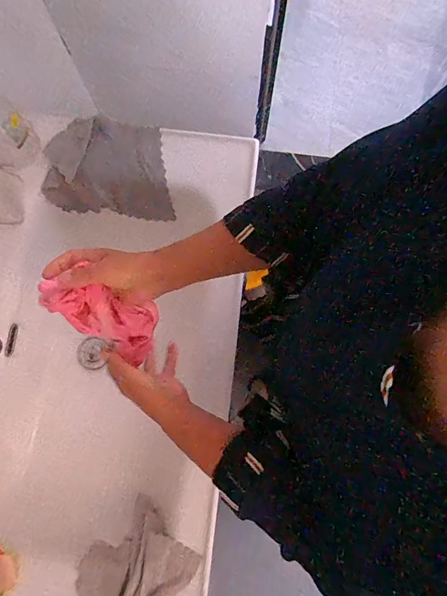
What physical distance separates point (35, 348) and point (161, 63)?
0.812m

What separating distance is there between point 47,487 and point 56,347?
0.233m

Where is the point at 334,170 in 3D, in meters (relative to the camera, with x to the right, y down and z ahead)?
(0.104, -0.119, 0.349)

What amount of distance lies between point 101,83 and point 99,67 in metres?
0.055

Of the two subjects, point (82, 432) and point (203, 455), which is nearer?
point (203, 455)

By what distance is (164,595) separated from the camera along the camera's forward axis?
52.1cm

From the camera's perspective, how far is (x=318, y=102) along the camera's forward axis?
4.646 ft

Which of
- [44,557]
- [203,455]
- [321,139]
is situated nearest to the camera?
[203,455]

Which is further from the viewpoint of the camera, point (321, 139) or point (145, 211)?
point (321, 139)

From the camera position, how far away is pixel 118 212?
2.280ft

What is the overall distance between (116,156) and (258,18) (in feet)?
1.809

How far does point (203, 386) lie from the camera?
0.557 metres

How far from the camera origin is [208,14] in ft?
2.900

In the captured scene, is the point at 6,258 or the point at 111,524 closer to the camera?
the point at 111,524

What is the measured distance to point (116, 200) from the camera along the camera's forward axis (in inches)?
26.61

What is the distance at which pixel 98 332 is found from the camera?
18.24 inches

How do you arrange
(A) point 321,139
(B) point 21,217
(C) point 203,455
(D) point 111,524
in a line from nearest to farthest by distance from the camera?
1. (C) point 203,455
2. (D) point 111,524
3. (B) point 21,217
4. (A) point 321,139

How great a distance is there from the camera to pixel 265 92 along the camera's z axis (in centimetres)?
115.5

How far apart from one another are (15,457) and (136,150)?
53.9 cm

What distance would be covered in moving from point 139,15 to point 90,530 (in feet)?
3.448

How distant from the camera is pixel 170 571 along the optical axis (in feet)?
1.739

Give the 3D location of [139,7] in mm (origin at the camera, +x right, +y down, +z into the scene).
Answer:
(-191, -661, 845)

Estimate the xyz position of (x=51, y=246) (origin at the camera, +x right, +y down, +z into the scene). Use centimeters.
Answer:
(-31.7, -9.6, 68.8)
